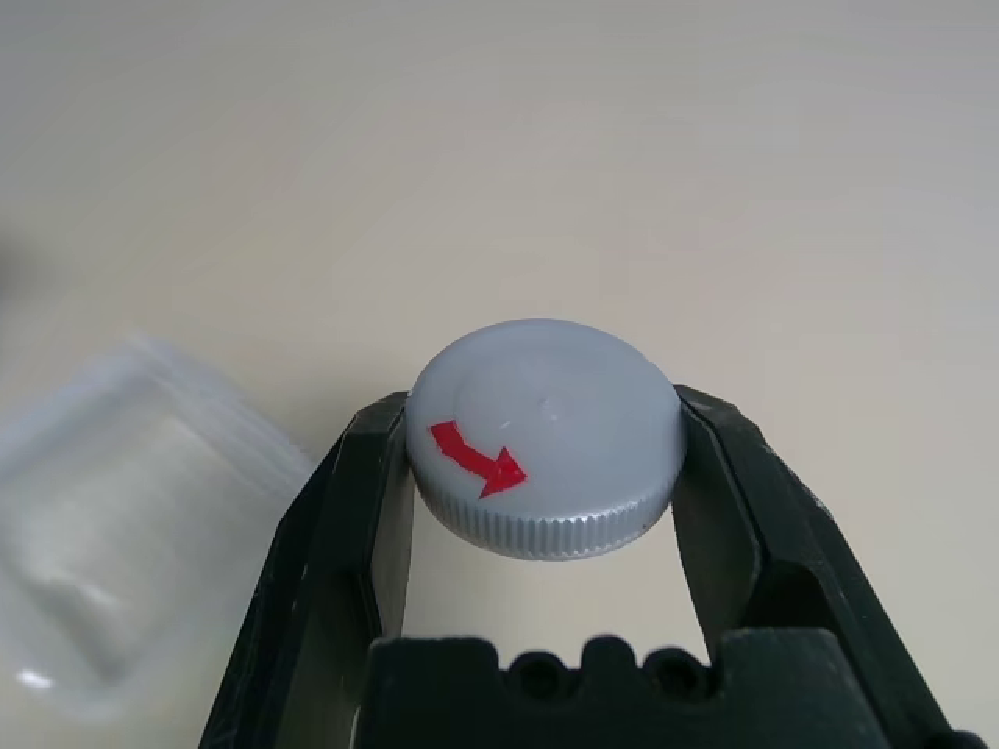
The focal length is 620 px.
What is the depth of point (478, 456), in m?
0.106
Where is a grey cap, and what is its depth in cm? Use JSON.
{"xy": [545, 436], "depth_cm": 10.8}
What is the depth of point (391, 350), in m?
0.331
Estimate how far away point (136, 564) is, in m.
0.250
